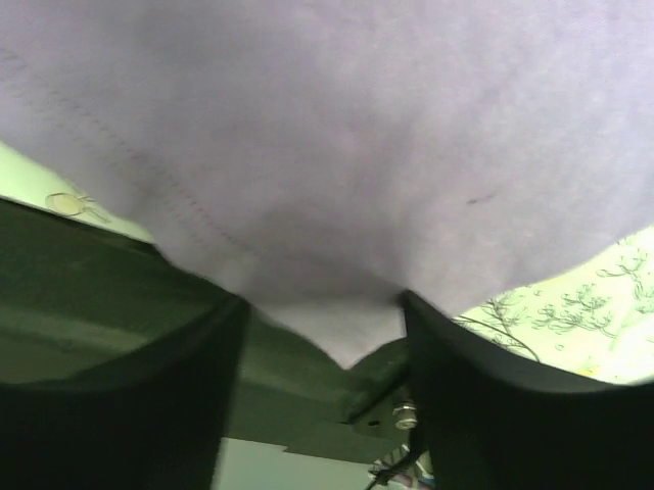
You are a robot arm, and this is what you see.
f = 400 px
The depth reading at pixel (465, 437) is 84 millimeters.
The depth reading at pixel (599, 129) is 109 millimeters.
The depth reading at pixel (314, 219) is 122 millimeters.
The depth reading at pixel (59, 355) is 157 millimeters.
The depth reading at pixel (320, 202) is 118 millimeters.
